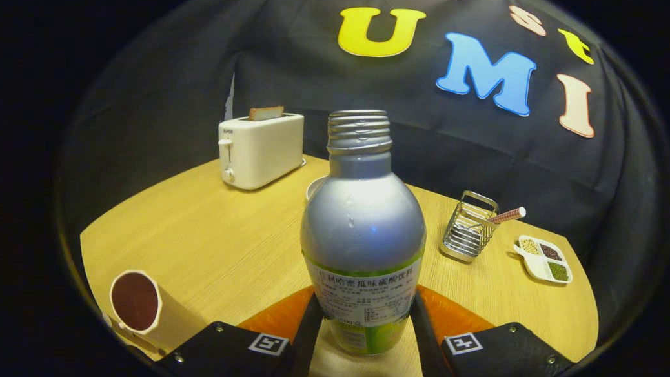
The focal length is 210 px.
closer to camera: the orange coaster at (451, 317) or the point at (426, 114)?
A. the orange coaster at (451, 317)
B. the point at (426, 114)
A.
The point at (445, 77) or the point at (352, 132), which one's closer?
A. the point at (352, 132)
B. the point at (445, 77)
A.
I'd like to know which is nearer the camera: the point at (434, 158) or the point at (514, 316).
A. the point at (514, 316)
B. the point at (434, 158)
A.
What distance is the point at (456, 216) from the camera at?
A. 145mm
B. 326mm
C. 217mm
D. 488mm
B.
